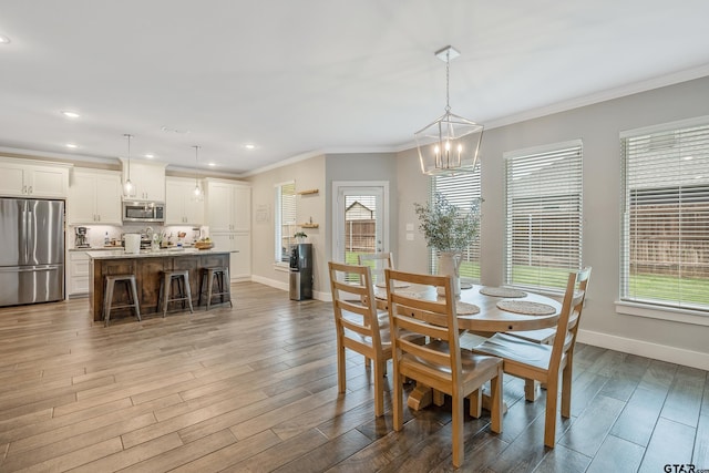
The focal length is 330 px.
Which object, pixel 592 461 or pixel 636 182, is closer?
pixel 592 461

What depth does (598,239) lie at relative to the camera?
3.54m

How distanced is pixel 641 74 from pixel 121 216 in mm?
8191

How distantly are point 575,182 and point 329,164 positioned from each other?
3654mm

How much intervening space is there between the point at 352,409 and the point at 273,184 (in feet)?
19.0

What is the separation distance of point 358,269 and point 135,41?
95.5 inches

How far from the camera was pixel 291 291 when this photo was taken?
597 centimetres

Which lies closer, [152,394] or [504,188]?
[152,394]

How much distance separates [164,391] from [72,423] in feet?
1.83

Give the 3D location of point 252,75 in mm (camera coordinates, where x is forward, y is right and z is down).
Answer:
(3129, -958, -1502)

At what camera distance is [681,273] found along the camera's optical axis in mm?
3107

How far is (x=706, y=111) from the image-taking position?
297cm

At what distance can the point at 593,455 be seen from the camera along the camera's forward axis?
187cm

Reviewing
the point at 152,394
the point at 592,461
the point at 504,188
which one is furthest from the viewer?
the point at 504,188

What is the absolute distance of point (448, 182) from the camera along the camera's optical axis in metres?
4.98

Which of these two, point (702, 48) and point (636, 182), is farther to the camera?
point (636, 182)

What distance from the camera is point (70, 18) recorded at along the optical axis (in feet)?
7.44

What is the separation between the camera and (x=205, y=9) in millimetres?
2180

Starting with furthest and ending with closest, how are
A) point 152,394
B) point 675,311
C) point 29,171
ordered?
1. point 29,171
2. point 675,311
3. point 152,394

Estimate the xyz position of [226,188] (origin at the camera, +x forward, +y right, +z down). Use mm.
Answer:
(7809, -2986, -1112)

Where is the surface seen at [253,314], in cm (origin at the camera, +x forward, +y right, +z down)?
(497, -151, 115)

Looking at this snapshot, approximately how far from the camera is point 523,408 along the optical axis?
2.36 meters

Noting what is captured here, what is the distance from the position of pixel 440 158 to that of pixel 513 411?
196 centimetres
